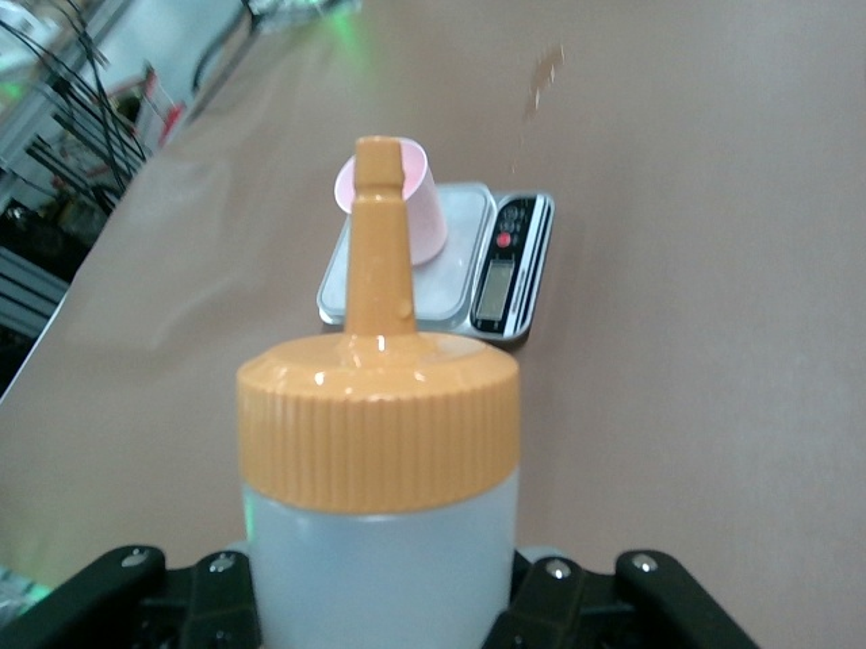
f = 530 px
The distance separating the bottle from the fingertips is 9 centimeters.
Relative to the jaws, the side-to-side position of the small kitchen scale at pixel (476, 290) is 5 centimeters to the right.
The distance separating the pink cup from the fingertips is 29 centimeters.
